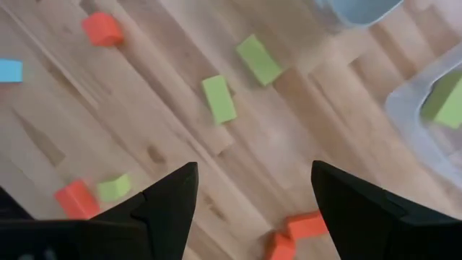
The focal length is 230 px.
<question>Facing the camera, which way do I nudge the red-orange bar block at (x=74, y=197) so it gets nearer the lime green block at (x=253, y=51), my left or right?</question>
<answer>Left.</answer>
<question>If the camera image is displayed rotated a half-turn, which side, left or right, would the red-orange bar block at (x=74, y=197) be on relative to the lime green block at (x=253, y=51)?</question>
<answer>Right.</answer>
